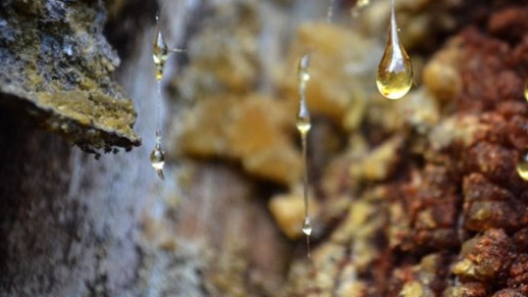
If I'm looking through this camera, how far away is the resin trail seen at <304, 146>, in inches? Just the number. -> 6.8
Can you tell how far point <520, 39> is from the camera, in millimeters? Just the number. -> 172
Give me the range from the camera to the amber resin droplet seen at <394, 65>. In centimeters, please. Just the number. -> 15.4
